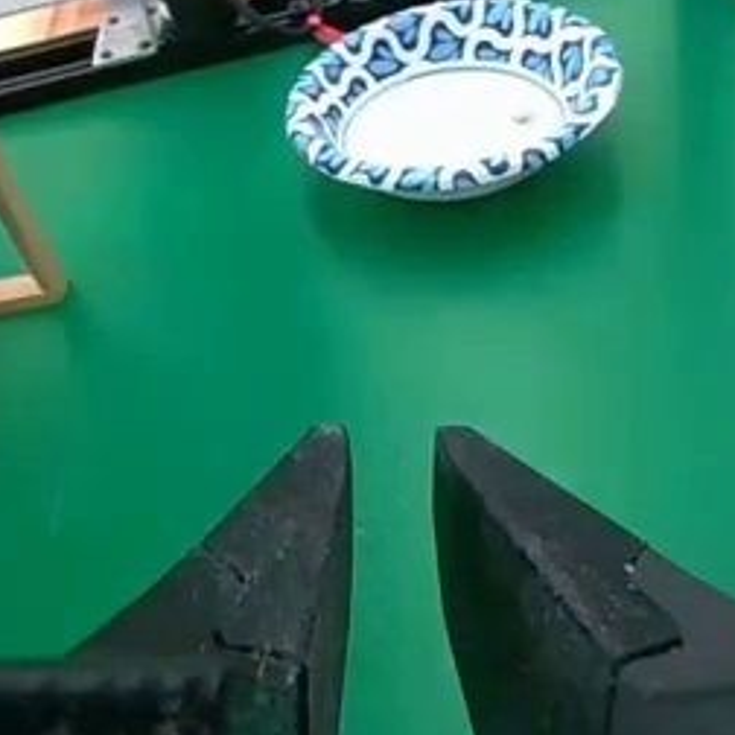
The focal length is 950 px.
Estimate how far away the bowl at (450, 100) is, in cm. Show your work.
True size ≈ 18.0 cm
Edges: (290, 99), (616, 99)
Size in pixels = 616 − 290 = 326 px
Distance from the camera = focal length × true size ÷ size in pixels = 950 × 18.0 ÷ 326 = 52.5 cm
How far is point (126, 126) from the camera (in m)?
0.65
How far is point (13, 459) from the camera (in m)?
0.45
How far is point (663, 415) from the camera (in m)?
0.39
